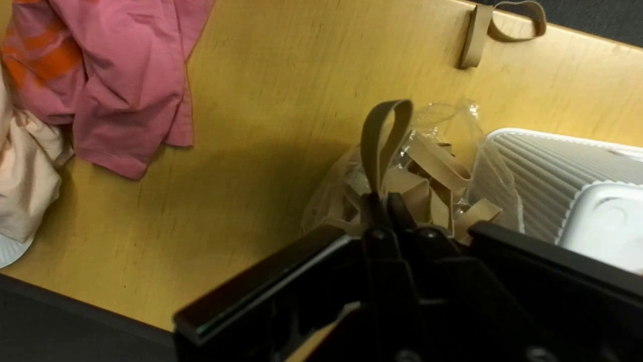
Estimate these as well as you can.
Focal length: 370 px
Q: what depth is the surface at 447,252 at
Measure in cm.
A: ~11.6 centimetres
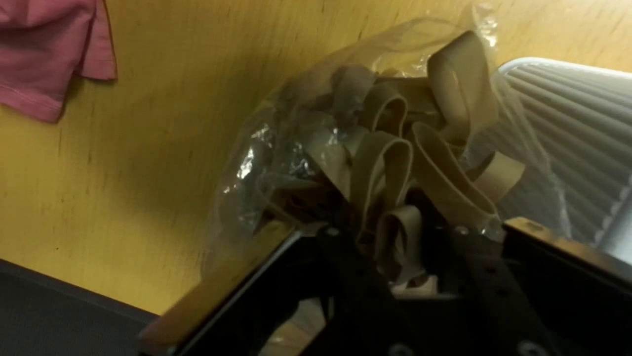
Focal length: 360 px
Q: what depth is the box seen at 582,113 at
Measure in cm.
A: ~15.9 centimetres
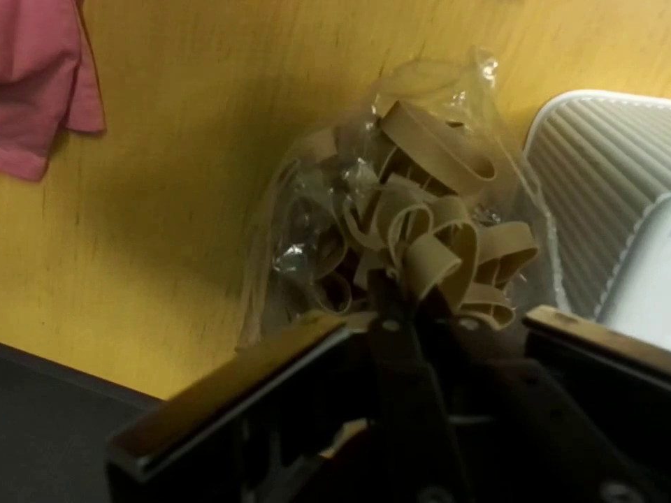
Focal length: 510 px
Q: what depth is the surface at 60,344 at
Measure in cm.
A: ~48.0 centimetres
